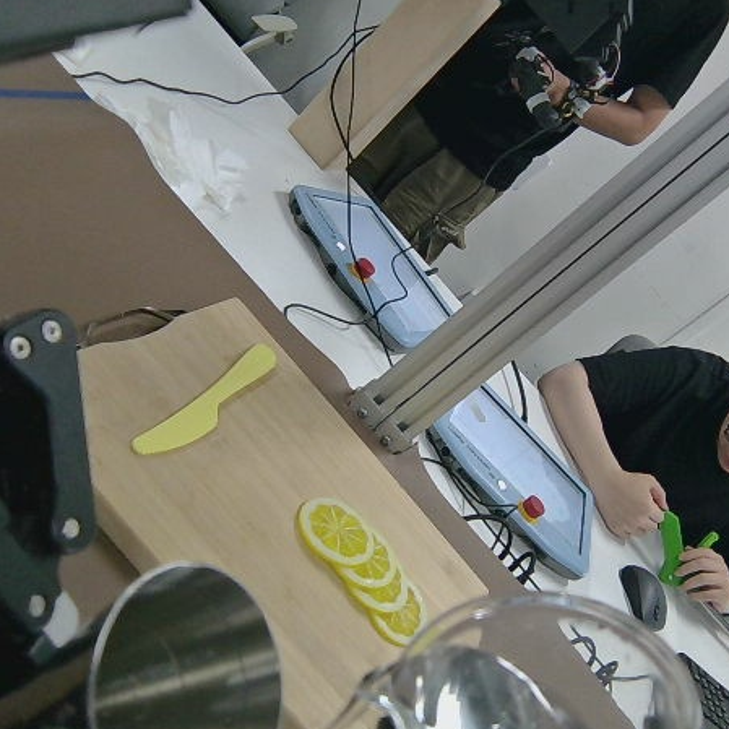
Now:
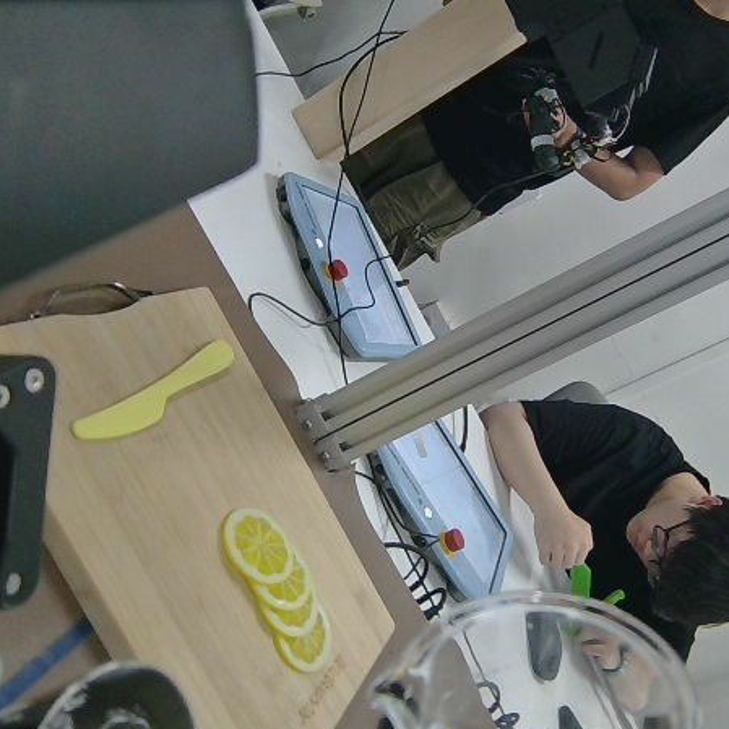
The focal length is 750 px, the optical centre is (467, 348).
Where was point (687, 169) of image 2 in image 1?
[693, 94]
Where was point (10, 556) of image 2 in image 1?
[62, 501]
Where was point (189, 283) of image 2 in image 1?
[218, 297]
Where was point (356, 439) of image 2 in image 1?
[412, 417]
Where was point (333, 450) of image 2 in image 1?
[392, 432]
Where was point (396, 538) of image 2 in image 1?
[475, 512]
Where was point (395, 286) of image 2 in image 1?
[424, 275]
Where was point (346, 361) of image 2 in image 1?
[391, 354]
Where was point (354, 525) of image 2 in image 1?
[429, 501]
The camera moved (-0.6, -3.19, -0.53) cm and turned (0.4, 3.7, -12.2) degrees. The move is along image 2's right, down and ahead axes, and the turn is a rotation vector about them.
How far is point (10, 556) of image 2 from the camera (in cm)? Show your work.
Same point in image 1: (62, 501)
Lens distortion: small
With the camera's turn undone = (62, 501) rotated by (-0.4, -3.7, 12.2) degrees = (-28, 415)
Disparity in y = 415 - 556 = -141 px
Pixels from centre = 415 - 348 = 67 px
Depth = (focal length × move down - pixels from centre × move ahead) / disparity = (750 × (-3.19) - 67 × (-0.53)) / (-141) = (-2392.5 - (-35.51)) / (-141) = -2356.99 / (-141) = 16.7 cm
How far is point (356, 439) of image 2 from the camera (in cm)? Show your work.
Same point in image 1: (412, 417)
Lens distortion: small
With the camera's turn undone = (412, 417) rotated by (-0.4, -3.7, 12.2) degrees = (349, 404)
Disparity in y = 404 - 439 = -35 px
Pixels from centre = 404 - 348 = 56 px
Depth = (focal length × move down - pixels from centre × move ahead) / disparity = (750 × (-3.19) - 56 × (-0.53)) / (-35) = (-2392.5 - (-29.68)) / (-35) = -2362.82 / (-35) = 67.5 cm
